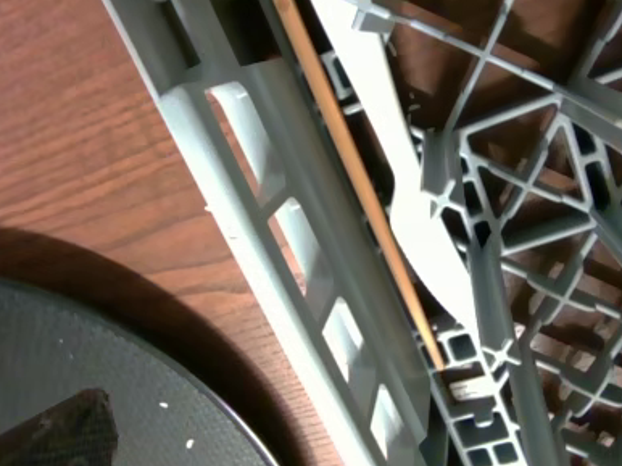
the thin wooden stick left-right relation to gripper	Left.
Image vertical correction to aim the jaws at the thin wooden stick	Up.
TCP approach offset of the thin wooden stick	13.4 cm.
